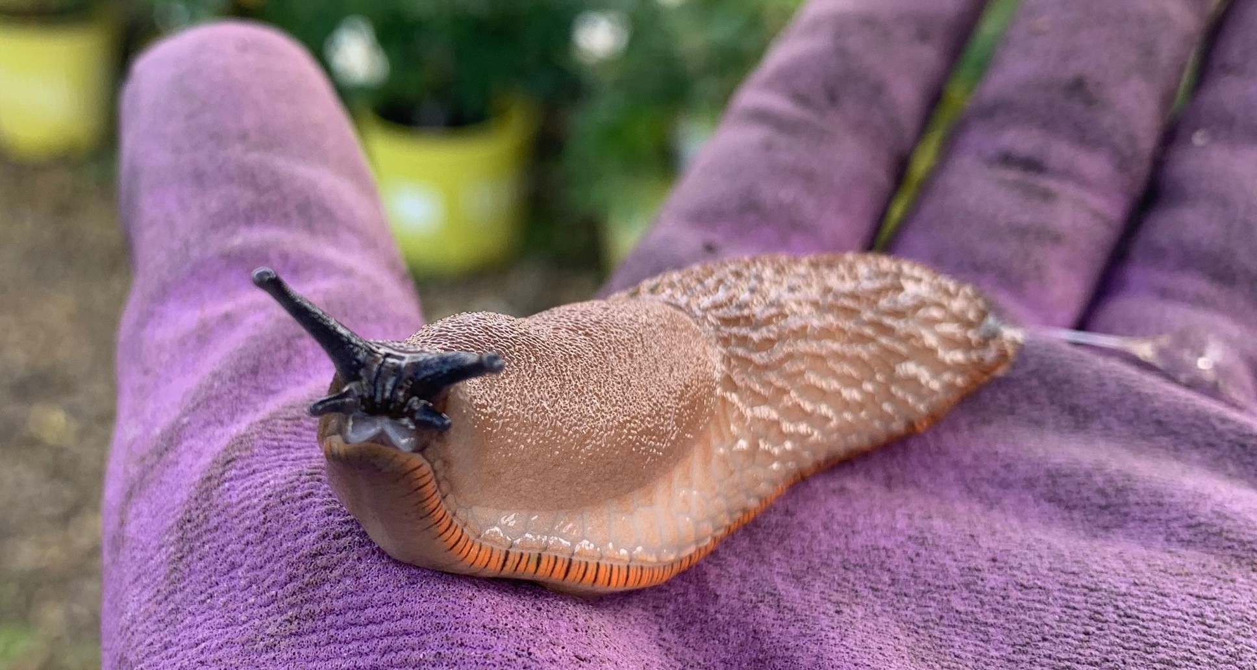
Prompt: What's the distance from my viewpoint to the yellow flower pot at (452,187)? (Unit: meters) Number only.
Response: 1.330

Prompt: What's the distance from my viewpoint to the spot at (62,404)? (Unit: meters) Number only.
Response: 1.187

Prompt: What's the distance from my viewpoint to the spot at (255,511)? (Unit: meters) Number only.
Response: 0.512

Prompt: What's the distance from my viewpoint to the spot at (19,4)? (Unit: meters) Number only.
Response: 1.434

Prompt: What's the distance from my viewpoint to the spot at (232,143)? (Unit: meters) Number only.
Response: 0.689

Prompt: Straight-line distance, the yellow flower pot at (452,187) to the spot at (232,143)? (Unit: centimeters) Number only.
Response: 64.3

